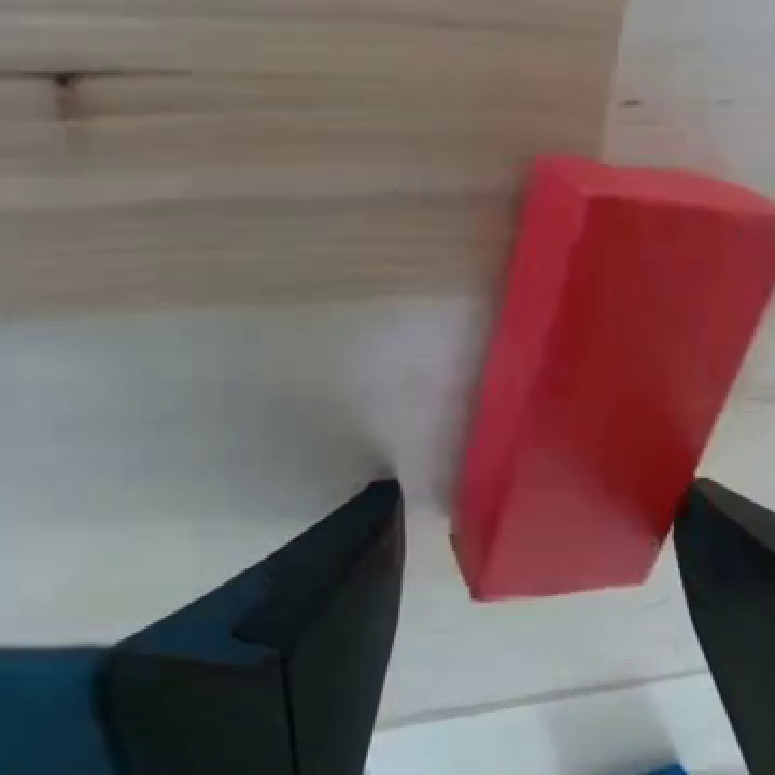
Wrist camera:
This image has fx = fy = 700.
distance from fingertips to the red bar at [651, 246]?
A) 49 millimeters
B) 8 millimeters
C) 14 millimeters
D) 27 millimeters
A
